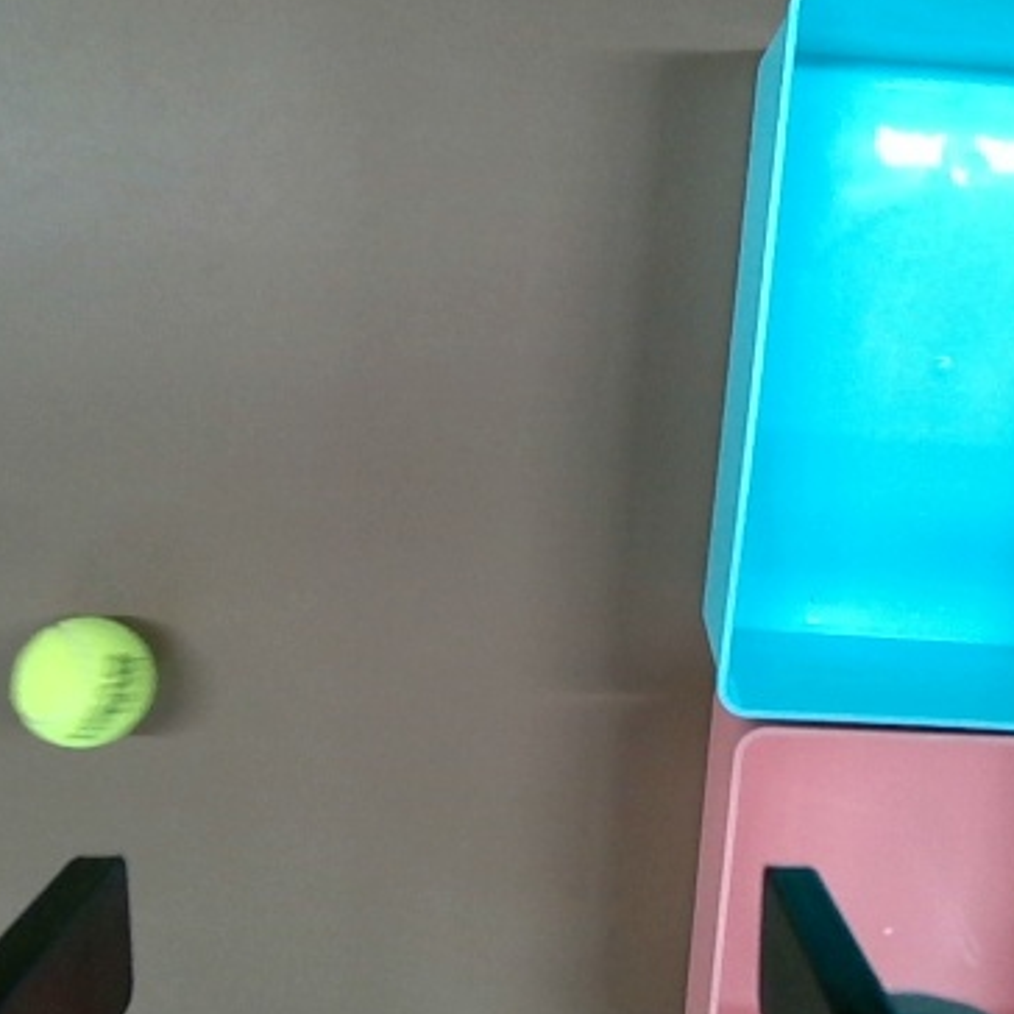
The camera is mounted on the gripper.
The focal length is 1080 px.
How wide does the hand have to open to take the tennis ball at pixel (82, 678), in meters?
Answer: I'd put it at 0.069 meters.
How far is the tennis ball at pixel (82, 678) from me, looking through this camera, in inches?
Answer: Depth: 21.1 inches.
